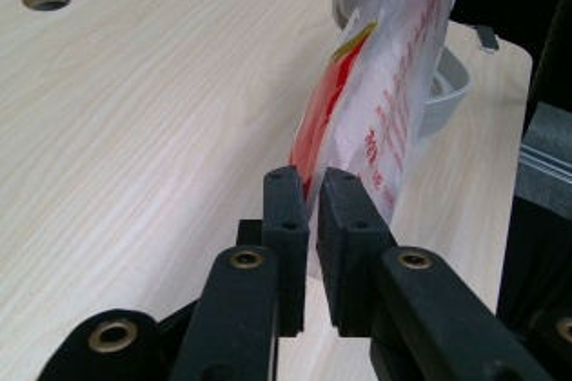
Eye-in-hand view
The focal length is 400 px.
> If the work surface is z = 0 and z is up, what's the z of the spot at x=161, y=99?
0cm
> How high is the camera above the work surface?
26cm
